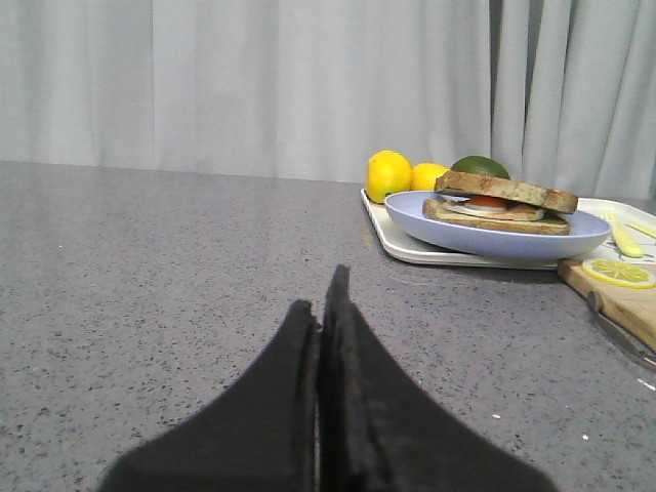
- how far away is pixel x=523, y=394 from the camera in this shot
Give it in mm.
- 286mm
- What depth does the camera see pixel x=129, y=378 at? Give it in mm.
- 279mm
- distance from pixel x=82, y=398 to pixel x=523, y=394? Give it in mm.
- 238mm
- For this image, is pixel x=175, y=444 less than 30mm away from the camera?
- no
